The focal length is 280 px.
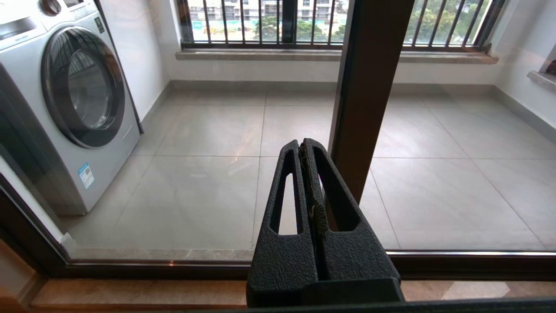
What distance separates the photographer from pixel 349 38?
19.64 inches

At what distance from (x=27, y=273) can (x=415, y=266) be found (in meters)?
1.346

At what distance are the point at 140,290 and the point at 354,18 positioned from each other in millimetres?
1062

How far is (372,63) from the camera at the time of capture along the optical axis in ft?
1.674

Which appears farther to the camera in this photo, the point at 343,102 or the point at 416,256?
the point at 416,256

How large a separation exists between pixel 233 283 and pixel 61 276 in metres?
0.633

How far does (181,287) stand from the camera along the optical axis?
99.8cm

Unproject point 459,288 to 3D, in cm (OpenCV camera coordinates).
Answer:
(69.9, 49.6, 102.6)

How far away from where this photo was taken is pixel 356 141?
61.5 centimetres

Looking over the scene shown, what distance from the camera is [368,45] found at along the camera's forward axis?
49.1 centimetres

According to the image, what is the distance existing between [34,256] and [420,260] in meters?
1.344

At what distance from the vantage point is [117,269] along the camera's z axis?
1.038 m

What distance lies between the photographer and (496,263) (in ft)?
3.331

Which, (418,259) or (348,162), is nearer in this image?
(348,162)

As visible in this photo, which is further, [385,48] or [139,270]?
[139,270]

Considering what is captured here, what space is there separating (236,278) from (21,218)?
0.691 metres

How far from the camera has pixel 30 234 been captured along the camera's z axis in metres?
0.898

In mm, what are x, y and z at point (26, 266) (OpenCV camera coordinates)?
(-831, 376, 959)

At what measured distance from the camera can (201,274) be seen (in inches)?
39.97

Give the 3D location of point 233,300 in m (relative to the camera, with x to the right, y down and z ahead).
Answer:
(-0.133, 0.491, 0.955)

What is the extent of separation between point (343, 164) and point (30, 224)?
3.123 ft
